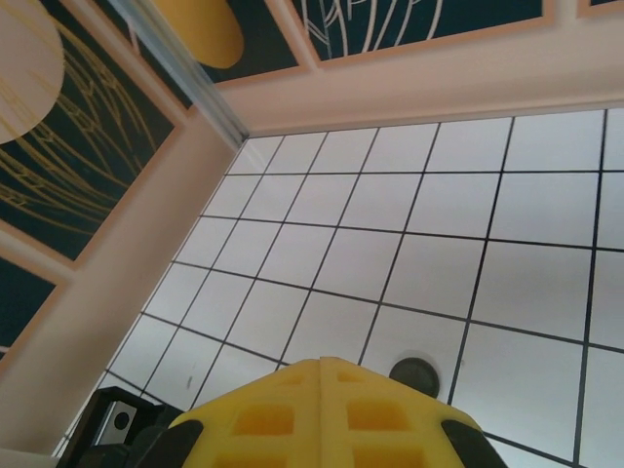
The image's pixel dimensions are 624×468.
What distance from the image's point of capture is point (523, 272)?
396mm

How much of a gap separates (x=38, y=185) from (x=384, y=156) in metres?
0.52

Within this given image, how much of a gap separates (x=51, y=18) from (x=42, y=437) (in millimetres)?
634

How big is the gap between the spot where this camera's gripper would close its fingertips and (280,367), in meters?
0.39

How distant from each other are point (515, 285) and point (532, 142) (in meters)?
0.20

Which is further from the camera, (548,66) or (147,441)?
(548,66)

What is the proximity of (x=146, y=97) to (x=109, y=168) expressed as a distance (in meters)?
0.15

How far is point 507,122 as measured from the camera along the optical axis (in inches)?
20.30

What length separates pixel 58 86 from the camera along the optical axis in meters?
0.58

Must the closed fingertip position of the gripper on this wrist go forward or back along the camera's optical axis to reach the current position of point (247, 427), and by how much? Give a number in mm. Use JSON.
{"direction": "back", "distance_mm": 23}

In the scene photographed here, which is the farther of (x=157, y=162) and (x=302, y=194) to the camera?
(x=157, y=162)

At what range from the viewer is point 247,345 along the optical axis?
0.51 metres

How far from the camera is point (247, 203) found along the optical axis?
2.230 feet

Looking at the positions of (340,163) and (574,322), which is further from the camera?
(340,163)

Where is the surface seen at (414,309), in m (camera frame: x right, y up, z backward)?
(0.115, -0.080, -0.428)

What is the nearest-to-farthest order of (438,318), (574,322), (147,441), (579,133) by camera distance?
(147,441) < (574,322) < (438,318) < (579,133)

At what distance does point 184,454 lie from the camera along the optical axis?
0.180 ft

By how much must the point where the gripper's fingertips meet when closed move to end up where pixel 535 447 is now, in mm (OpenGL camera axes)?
(182, -137, -220)

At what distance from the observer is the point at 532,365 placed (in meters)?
0.35

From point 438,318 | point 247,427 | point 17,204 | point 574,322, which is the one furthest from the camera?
point 17,204

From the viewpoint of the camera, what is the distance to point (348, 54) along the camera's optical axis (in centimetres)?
58.0

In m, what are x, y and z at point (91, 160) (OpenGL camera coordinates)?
(-0.361, 0.127, -0.625)

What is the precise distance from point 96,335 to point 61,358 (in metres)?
0.06

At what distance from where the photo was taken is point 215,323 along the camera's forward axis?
0.55 m

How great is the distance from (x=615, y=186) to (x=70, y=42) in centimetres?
75.6

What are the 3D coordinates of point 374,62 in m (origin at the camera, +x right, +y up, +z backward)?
(0.095, 0.262, -0.574)

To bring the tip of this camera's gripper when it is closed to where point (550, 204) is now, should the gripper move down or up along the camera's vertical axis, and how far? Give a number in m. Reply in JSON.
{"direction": "up", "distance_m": 0.072}
